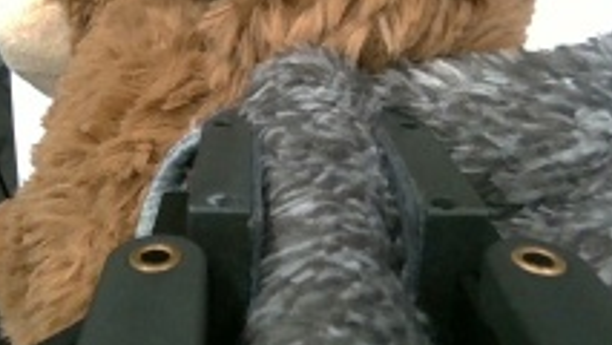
- Tell me the distance between the camera and the spot at pixel column 271, row 153. Measure in inches.
- 4 in.
- Tell me the distance between the camera and the spot at pixel column 495, row 173. Measure in inches.
- 4 in.
- Tell me the distance between the camera and the spot at pixel column 294, row 240. Measure in inches.
- 3 in.
- Tell me the distance between the camera and the spot at pixel column 395, row 225. Measure in inches.
- 3 in.
- Tell me the distance between the camera and the spot at pixel column 412, row 309. Measure in inches.
- 3 in.
- Tell me the distance between the camera and the spot at pixel column 280, row 265. Measure in inches.
- 3 in.
